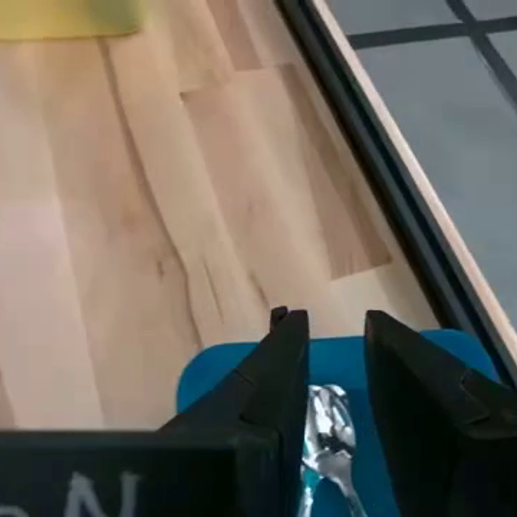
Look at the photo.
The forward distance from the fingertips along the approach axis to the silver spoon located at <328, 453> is 7.4 cm.
